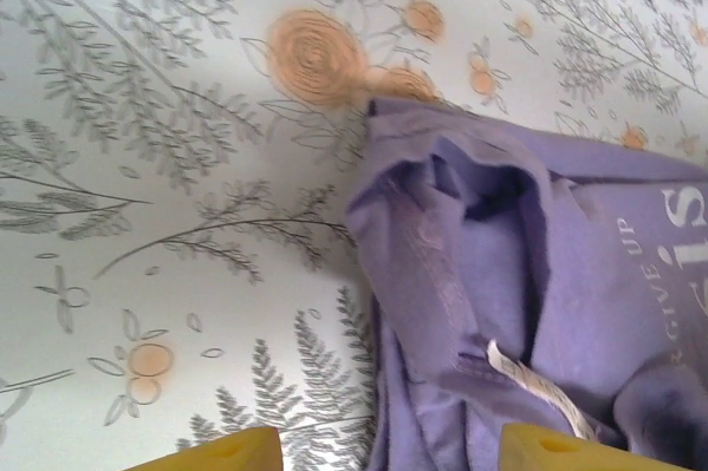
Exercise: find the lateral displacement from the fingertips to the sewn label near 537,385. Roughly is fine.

right 5 cm

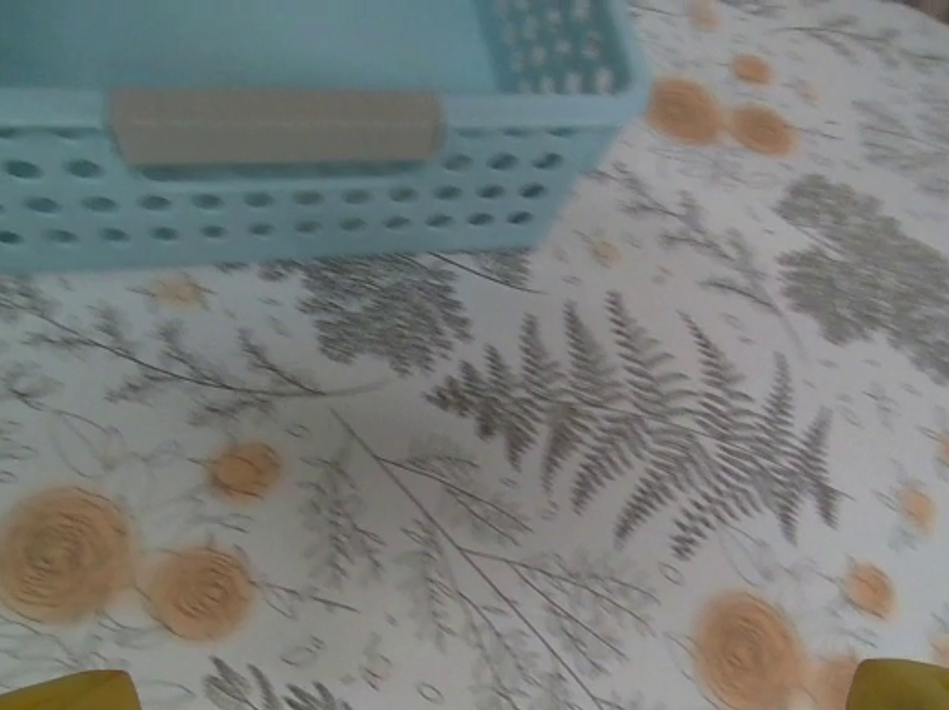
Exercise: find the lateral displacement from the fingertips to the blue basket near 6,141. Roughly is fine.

left 12 cm

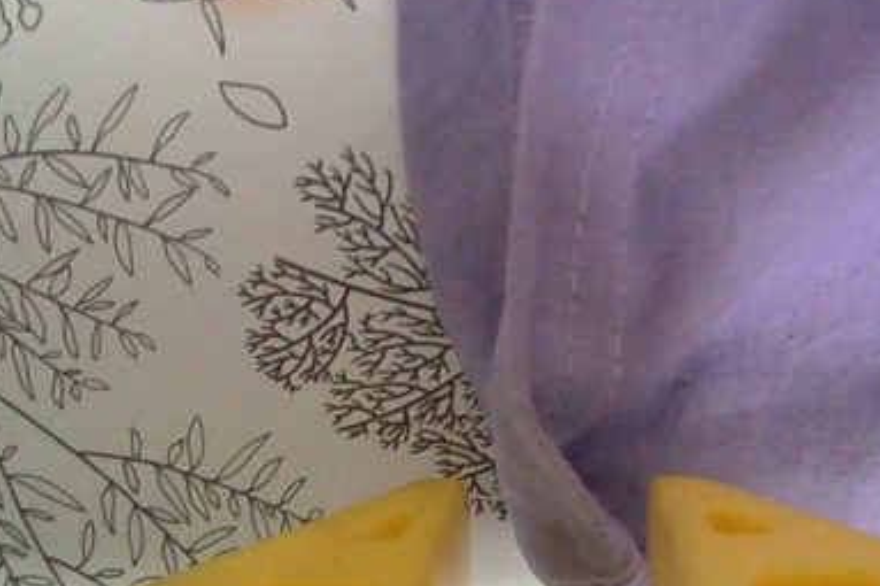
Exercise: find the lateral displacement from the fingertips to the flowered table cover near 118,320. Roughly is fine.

left 6 cm

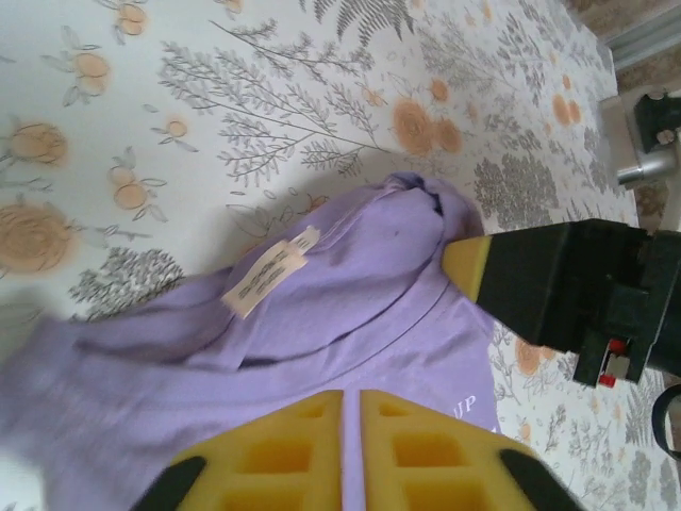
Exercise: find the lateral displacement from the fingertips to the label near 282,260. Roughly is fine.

left 3 cm

